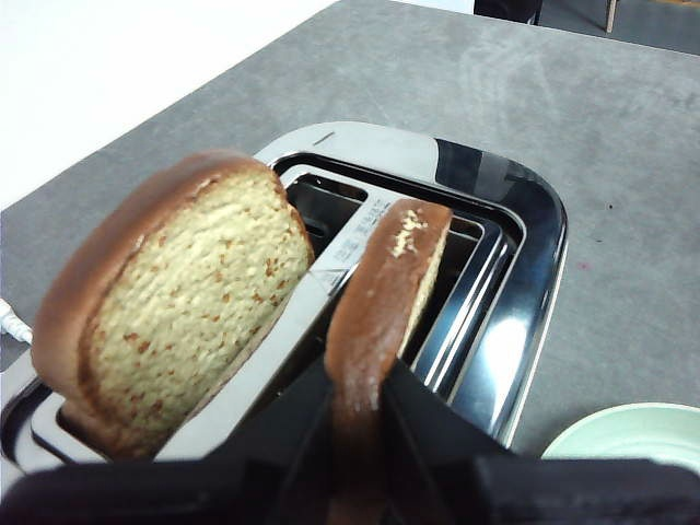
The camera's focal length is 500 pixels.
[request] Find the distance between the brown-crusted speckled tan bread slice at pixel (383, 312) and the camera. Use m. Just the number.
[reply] 0.109
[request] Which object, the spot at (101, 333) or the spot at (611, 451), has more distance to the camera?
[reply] spot at (611, 451)
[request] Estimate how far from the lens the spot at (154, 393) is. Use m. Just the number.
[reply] 0.161
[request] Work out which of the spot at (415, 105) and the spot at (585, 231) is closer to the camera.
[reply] spot at (585, 231)
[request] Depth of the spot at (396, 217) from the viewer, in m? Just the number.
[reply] 0.128
